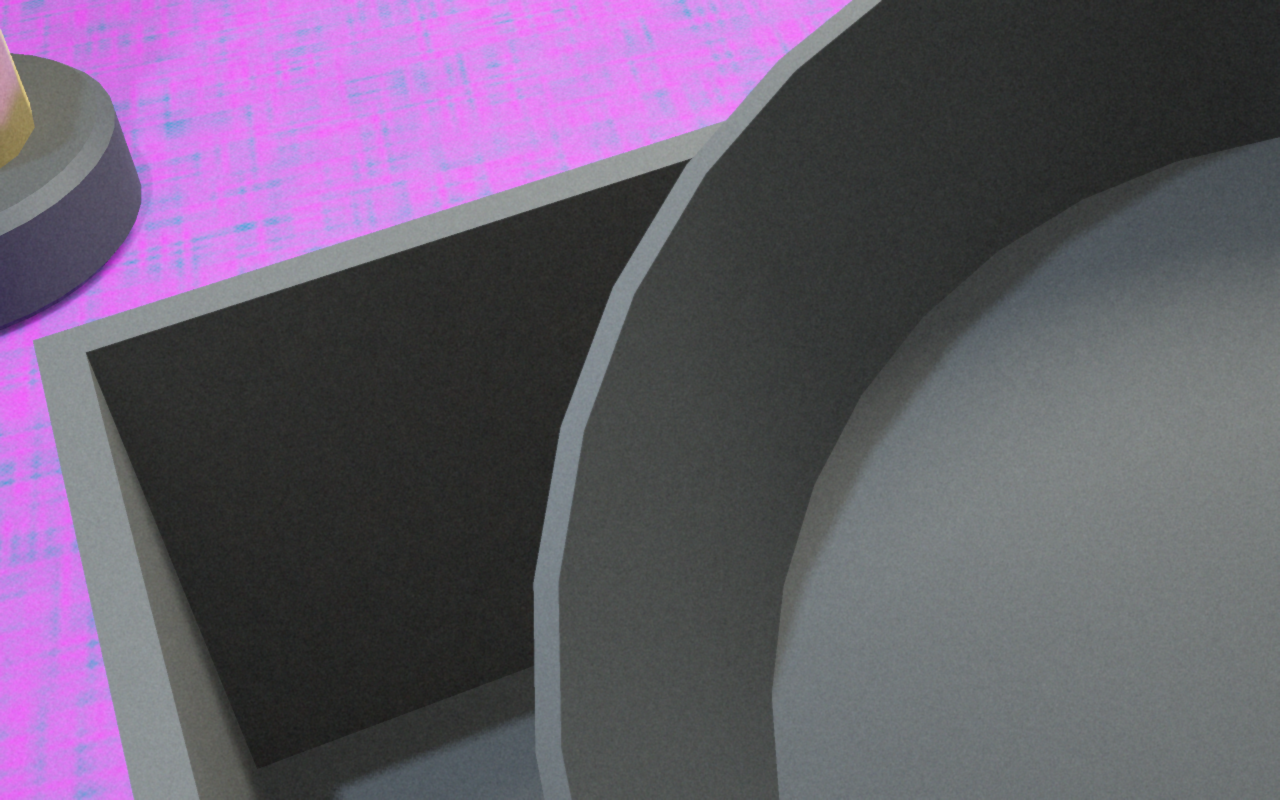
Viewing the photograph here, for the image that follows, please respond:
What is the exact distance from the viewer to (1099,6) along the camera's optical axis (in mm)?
272

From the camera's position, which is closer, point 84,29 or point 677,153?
point 677,153

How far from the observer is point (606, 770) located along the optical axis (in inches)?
8.59

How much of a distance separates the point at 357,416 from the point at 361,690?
7.4 cm

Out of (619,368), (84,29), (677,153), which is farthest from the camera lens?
(84,29)

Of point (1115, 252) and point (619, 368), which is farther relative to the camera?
point (1115, 252)

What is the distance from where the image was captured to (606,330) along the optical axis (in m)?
0.24

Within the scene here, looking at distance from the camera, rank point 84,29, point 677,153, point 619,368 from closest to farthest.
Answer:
1. point 619,368
2. point 677,153
3. point 84,29

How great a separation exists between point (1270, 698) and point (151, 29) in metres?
0.50

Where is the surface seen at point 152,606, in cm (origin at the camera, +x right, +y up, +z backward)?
(-7.2, -3.0, -27.3)

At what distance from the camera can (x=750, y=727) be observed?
24.8 cm

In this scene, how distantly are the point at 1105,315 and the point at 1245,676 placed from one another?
2.29 inches

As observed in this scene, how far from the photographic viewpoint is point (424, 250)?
1.078 ft

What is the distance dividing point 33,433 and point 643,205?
0.22 meters

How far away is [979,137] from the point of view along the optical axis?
0.27 metres

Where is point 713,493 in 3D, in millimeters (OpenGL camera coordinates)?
(10, -13, -251)

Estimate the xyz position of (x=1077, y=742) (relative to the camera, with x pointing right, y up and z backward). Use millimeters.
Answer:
(59, -46, -248)

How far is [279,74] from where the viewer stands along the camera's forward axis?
0.61 metres

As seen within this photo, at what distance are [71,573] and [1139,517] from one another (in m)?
0.28

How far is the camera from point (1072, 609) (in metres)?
0.26

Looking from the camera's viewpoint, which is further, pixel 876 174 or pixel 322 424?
pixel 322 424

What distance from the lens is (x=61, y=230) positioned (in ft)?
1.70

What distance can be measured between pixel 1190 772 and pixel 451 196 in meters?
0.35
